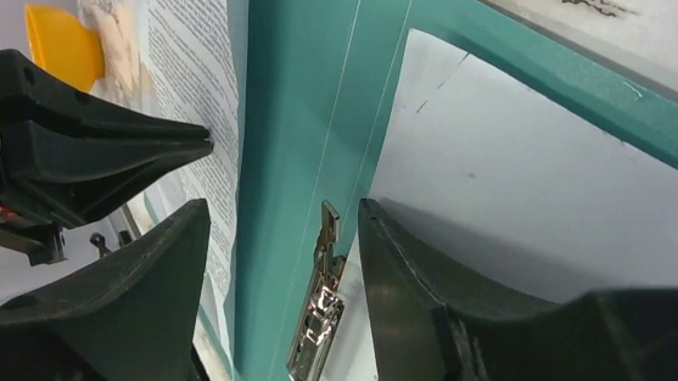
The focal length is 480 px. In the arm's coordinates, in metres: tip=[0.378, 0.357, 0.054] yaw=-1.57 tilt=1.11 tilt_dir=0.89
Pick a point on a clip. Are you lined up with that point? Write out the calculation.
Clip: pixel (320, 319)
Where the gripper would land if lowered straight down: (362, 187)
Gap right in the image ~ -0.013 m
Gap up in the image ~ -0.057 m
Image right, in the arm's axes = (cos(yaw), sin(yaw)) = (cos(-1.57), sin(-1.57)) = (0.001, -1.000)
Image up, in the arm's axes = (-sin(yaw), cos(yaw)) = (1.000, 0.001)
Move = gap right * image right + gap up * image up = -0.013 * (0.001, -1.000) + (-0.057) * (1.000, 0.001) = (-0.057, 0.013) m
Target = tip + move = (0.378, 0.357) + (-0.057, 0.013) = (0.321, 0.370) m
Length of the move = sqrt((-0.057)**2 + 0.013**2) = 0.058 m
Lined up (within 0.02 m)? 0.058 >= 0.02, so no
